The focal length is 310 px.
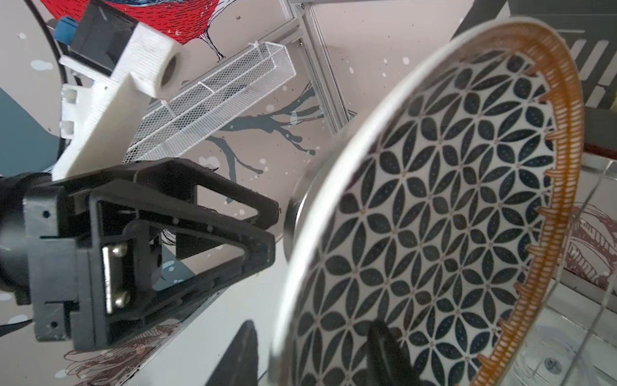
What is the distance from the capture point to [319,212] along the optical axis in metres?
0.076

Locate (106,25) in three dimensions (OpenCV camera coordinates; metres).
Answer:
(-0.101, -0.078, 0.146)

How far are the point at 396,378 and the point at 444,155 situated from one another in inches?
3.81

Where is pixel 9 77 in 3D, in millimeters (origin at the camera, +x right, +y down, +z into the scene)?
(-417, -152, 419)

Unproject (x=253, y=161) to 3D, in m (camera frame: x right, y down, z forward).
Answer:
(-0.121, -0.068, 0.675)

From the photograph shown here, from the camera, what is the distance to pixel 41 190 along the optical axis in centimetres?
13.1

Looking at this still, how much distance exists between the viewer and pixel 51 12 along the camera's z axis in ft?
1.353

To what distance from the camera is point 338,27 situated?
1.804 feet

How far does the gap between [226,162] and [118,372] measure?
1.536ft

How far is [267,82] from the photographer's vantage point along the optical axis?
1.711ft

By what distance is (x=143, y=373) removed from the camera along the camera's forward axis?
0.628 meters

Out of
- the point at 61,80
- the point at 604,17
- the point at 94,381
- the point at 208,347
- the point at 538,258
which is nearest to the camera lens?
the point at 538,258

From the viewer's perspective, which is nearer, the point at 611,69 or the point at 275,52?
the point at 611,69

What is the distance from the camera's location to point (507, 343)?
20.4 cm

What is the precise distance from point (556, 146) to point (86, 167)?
0.252m

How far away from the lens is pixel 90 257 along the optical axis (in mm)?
130

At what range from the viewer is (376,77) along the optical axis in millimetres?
558

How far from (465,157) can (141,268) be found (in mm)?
161

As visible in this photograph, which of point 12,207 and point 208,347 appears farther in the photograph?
point 208,347

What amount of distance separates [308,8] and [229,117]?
0.265 meters

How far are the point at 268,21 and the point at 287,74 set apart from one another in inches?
5.22

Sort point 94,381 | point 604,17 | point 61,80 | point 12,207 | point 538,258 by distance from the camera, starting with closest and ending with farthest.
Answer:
1. point 12,207
2. point 538,258
3. point 604,17
4. point 61,80
5. point 94,381
